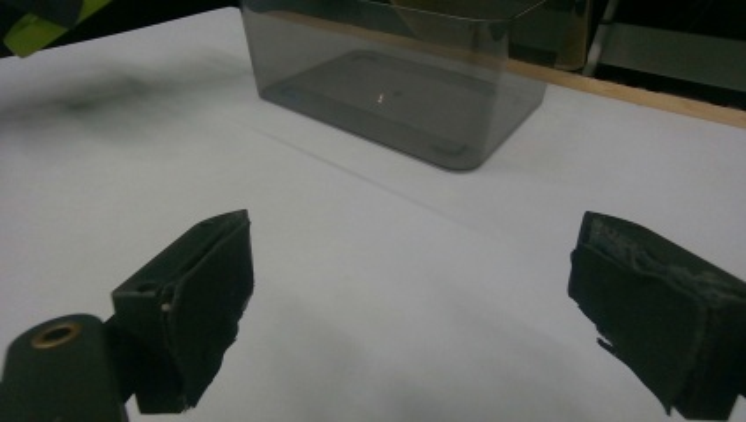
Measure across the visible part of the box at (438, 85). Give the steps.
Physical size ≈ 24.6 cm
Opposite edges: (257, 85), (544, 85)
Size in the image = 544 - 257 = 287 px
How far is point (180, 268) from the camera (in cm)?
6.6
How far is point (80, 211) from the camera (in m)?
0.236
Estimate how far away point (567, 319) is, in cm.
17.7
